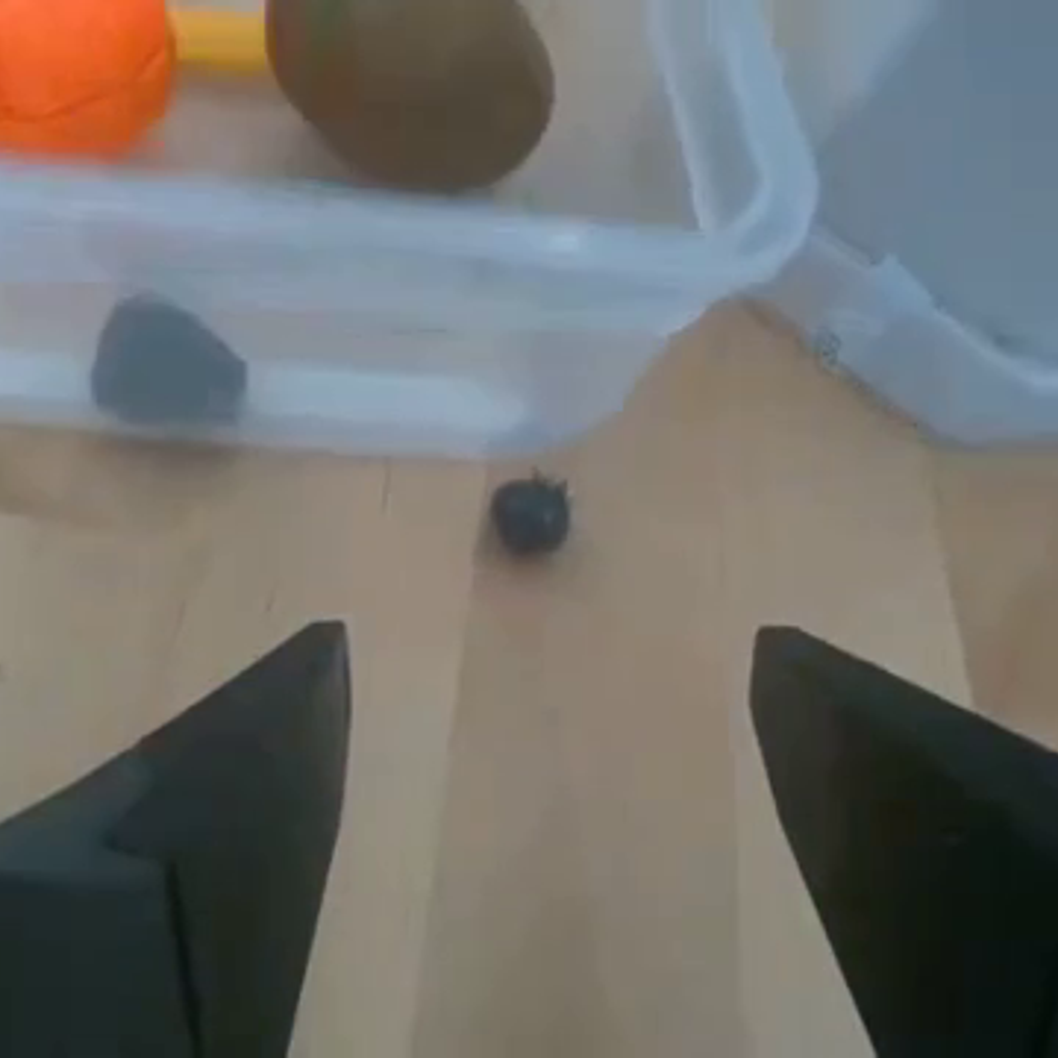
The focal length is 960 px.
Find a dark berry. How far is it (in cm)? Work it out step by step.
Position in the image: (536, 498)
Edges: (492, 514), (568, 514)
Span in the image = 568 − 492 = 76 px
Real span ≈ 1.4 cm
Depth = focal length × real span ÷ span in the image = 960 × 1.4 ÷ 76 = 17.7 cm
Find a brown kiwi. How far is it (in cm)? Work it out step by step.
Position in the image: (409, 74)
Edges: (286, 95), (553, 95)
Span in the image = 553 − 286 = 267 px
Real span ≈ 5.5 cm
Depth = focal length × real span ÷ span in the image = 960 × 5.5 ÷ 267 = 19.8 cm
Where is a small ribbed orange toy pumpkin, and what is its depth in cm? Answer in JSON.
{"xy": [45, 72], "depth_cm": 17.6}
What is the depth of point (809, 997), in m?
0.136
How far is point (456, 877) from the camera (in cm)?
13.8
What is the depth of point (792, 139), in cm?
13.7
